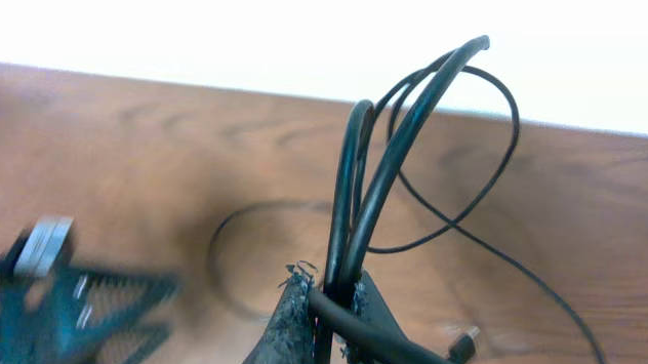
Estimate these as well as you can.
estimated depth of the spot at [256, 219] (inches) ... 17.6
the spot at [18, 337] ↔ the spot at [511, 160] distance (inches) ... 20.4
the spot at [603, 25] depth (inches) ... 13.4
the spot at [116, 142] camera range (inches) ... 21.3
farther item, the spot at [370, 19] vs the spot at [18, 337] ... spot at [370, 19]
